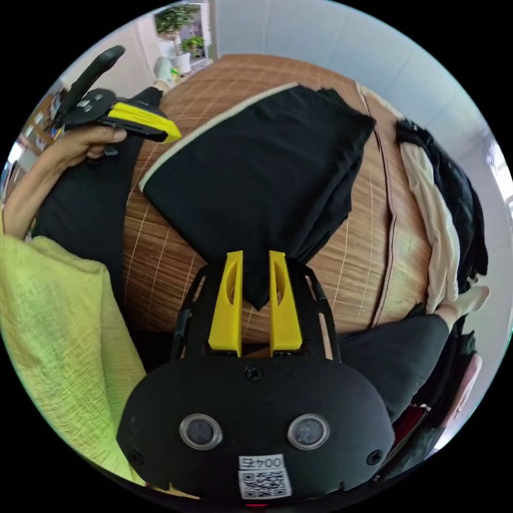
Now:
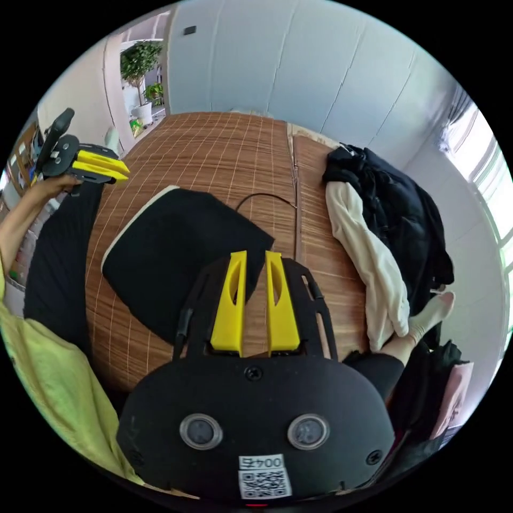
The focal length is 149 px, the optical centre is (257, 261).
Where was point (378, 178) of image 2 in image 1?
[440, 157]
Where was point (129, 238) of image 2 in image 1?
[209, 132]
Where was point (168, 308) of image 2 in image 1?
[265, 208]
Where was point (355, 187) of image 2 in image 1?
[427, 154]
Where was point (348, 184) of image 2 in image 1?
[421, 148]
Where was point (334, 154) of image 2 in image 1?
[402, 122]
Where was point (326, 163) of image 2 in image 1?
[395, 128]
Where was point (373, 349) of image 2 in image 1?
[430, 308]
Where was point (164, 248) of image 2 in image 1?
[260, 146]
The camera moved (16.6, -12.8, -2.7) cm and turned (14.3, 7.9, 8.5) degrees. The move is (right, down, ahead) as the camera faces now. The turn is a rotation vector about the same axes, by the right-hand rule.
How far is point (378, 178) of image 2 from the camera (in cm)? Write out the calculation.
Same point in image 1: (440, 157)
Lens distortion: too large to triangulate
Estimated depth ≈ 46.8 cm
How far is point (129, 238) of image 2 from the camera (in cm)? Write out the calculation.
Same point in image 1: (209, 132)
Lens distortion: too large to triangulate
Estimated depth ≈ 30.4 cm
